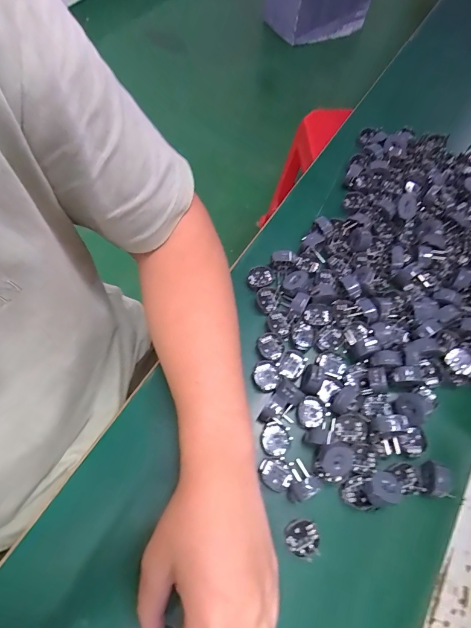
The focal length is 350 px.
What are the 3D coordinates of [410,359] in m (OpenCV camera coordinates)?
(0.168, 0.044, 0.339)

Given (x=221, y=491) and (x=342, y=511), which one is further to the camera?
(x=342, y=511)

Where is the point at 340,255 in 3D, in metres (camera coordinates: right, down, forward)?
(0.120, -0.067, 0.404)

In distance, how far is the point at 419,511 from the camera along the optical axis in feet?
0.986

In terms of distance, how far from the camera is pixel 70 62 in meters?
0.210

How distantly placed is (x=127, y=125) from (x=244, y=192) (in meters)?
1.101

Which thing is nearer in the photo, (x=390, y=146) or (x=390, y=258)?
(x=390, y=258)

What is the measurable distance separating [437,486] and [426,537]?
0.142 feet

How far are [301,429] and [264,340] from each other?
92 mm

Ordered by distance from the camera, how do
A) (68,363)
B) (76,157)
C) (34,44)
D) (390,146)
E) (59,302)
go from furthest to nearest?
(390,146) → (68,363) → (59,302) → (76,157) → (34,44)

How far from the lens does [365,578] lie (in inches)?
11.35

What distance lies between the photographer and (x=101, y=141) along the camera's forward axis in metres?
0.245

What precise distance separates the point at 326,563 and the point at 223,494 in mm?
130

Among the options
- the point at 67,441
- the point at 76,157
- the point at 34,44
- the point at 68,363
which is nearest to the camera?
the point at 34,44

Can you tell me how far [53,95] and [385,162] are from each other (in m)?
0.401

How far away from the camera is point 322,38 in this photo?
4.954ft

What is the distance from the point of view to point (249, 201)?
4.341 ft

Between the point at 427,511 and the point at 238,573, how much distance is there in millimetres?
179

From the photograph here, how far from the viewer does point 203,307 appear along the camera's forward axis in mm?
293

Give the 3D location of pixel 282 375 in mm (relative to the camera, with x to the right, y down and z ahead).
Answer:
(45, 60, 341)

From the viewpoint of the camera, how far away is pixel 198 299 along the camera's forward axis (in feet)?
0.965

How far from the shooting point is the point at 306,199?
1.524 feet

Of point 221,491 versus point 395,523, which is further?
point 395,523
